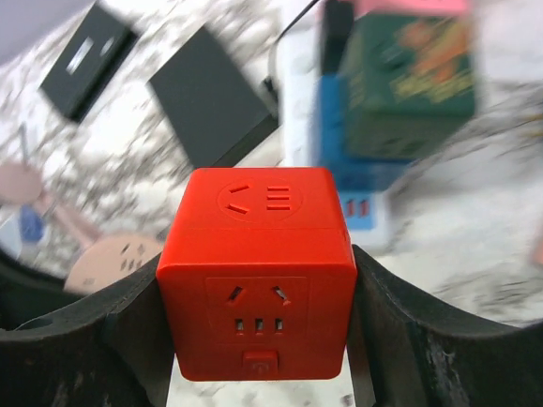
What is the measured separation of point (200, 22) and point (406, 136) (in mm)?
370

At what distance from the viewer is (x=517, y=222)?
25.2 cm

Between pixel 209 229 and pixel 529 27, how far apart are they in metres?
0.310

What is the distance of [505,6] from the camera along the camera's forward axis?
0.290 meters

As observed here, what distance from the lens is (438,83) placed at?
164 millimetres

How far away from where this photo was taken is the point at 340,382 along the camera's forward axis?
0.283 m

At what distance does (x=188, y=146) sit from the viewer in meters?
0.383

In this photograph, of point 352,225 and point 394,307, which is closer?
point 394,307

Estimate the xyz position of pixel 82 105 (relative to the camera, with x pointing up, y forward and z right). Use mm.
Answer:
(135, 511, -261)

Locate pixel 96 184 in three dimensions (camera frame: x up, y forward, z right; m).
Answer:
(0.025, 0.478, -0.226)

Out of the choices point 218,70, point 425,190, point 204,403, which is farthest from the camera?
point 218,70

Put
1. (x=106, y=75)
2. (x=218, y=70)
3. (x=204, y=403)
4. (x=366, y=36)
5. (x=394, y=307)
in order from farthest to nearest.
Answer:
1. (x=106, y=75)
2. (x=218, y=70)
3. (x=204, y=403)
4. (x=366, y=36)
5. (x=394, y=307)

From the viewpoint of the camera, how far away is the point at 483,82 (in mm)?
285

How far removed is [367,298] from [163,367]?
0.215 feet

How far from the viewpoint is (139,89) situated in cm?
48.2

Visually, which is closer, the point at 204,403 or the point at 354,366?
the point at 354,366

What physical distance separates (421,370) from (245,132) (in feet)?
1.010

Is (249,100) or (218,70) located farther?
(218,70)

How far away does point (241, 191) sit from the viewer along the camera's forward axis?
13.4cm

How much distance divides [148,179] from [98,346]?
0.380 metres

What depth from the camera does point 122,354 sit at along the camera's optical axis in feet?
0.281

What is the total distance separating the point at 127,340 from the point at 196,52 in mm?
382

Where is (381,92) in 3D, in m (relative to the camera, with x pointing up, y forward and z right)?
(0.050, 0.164, 0.049)
